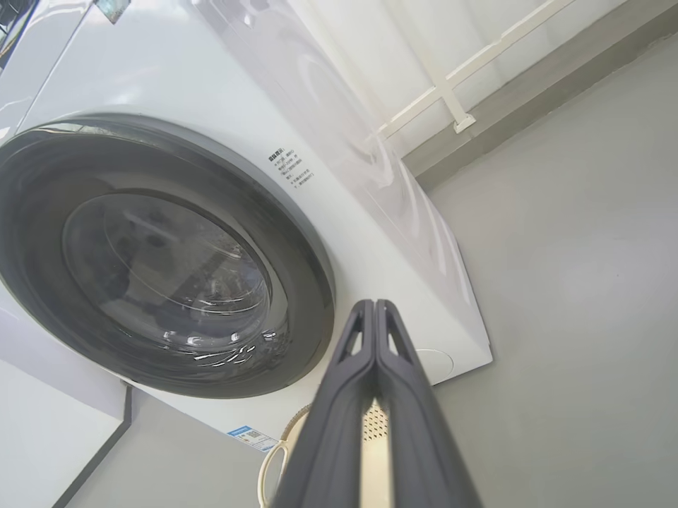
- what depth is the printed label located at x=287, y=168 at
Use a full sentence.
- Seen from the camera, the printed label located at x=287, y=168 lies at a depth of 382 mm.
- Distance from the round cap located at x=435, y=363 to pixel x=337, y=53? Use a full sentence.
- The segment joining pixel x=337, y=53 and the round cap located at x=435, y=363 has a length of 887 mm.
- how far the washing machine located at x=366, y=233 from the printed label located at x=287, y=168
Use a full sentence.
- A string stretched from the washing machine located at x=366, y=233 to the printed label located at x=287, y=168 would measure 118 mm.
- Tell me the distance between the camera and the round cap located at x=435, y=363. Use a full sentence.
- In this image, the depth of the round cap located at x=435, y=363 is roughly 549 mm.
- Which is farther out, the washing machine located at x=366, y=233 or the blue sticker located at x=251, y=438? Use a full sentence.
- Of the washing machine located at x=366, y=233 and the blue sticker located at x=251, y=438, the one with the larger depth is the blue sticker.
